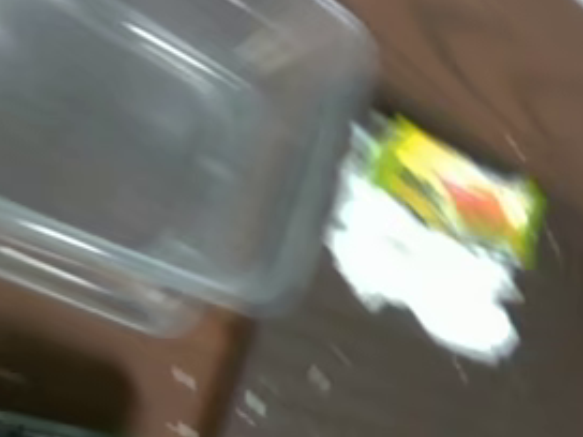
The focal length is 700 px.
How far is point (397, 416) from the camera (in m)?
0.399
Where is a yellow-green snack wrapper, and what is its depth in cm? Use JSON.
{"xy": [483, 206], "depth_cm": 44.7}
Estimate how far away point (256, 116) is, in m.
0.374
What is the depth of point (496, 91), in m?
0.486
